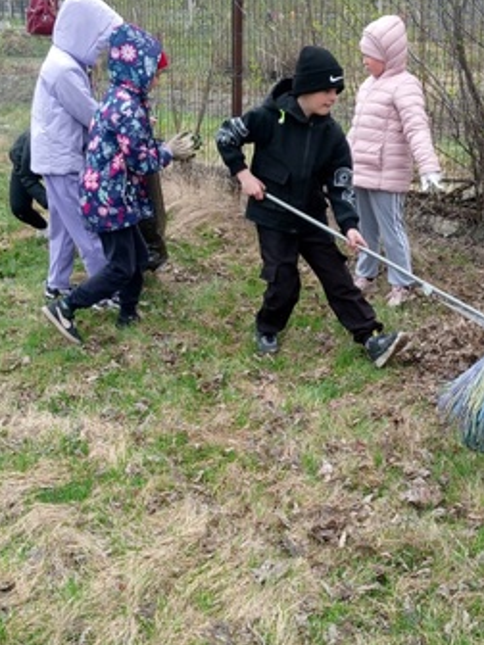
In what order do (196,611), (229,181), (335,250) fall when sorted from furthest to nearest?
(229,181) → (335,250) → (196,611)

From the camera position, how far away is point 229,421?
4.37m

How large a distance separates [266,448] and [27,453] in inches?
42.9

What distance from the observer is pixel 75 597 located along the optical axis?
3.09 meters

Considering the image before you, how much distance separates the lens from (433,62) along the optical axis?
649 cm

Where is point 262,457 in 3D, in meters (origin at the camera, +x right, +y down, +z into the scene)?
(0.09, 0.62, 4.00)

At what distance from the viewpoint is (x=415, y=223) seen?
7.11 metres

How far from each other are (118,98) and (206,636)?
10.3 ft

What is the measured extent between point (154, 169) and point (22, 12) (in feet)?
49.4

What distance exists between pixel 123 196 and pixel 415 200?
3.00 metres

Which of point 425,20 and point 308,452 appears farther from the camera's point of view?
point 425,20

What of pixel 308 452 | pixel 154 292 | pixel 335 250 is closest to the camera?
pixel 308 452

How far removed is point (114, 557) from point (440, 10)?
4.76m

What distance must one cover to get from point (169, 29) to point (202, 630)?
24.5 ft

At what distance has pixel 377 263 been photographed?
602cm

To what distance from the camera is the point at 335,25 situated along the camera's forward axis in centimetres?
744

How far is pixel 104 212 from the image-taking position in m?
4.93

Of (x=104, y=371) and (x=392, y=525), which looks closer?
(x=392, y=525)

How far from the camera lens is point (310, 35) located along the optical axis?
7707 millimetres

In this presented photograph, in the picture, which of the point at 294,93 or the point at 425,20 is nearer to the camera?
the point at 294,93

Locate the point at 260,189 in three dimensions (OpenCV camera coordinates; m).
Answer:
(0.10, -0.71, 4.68)

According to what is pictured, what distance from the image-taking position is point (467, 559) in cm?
317

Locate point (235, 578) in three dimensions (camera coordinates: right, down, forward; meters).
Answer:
(-0.02, 0.93, 3.17)
